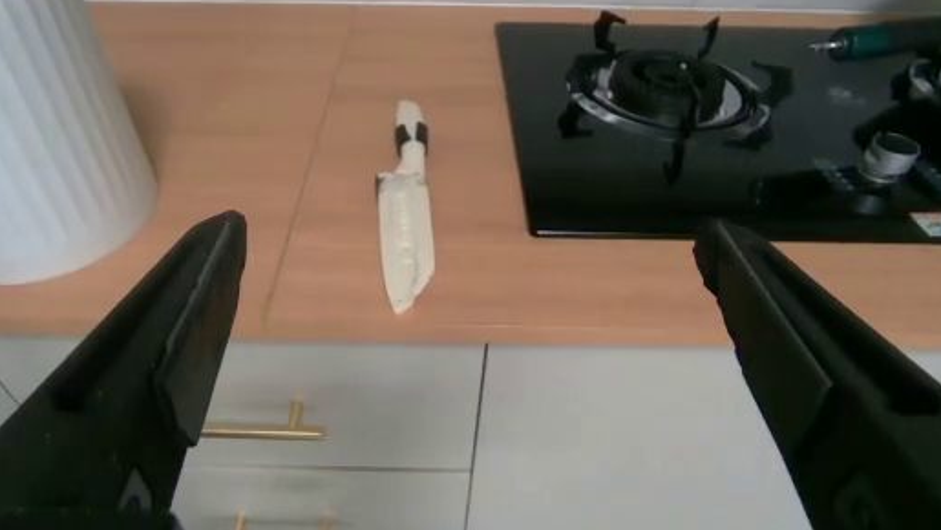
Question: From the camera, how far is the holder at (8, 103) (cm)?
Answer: Approximately 38 cm

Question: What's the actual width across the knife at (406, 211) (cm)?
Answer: Approximately 4 cm

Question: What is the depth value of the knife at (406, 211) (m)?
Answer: Approximately 0.49 m

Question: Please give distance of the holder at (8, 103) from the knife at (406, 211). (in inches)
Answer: Approximately 11 in

